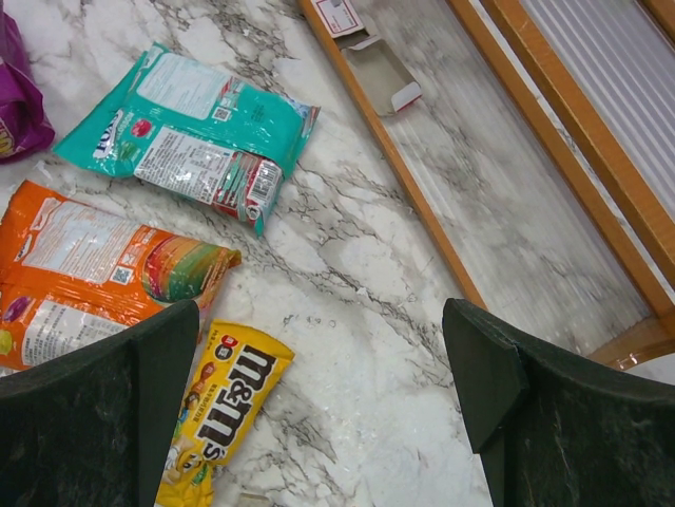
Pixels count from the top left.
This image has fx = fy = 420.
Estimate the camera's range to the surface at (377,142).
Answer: 15.5 inches
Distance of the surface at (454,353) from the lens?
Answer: 5.4 inches
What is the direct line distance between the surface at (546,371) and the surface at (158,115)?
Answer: 13.2 inches
